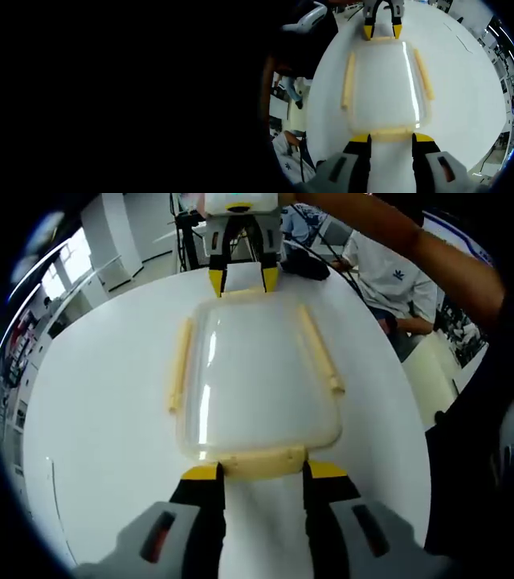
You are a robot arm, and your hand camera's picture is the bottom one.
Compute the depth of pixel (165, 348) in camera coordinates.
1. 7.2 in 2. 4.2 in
1

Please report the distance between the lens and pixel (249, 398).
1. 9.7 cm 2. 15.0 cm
2

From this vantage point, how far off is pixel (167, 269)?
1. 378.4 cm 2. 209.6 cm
2

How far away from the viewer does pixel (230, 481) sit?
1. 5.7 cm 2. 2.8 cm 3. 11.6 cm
3

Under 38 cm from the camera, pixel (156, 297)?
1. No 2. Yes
2

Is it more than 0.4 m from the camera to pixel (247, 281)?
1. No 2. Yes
1

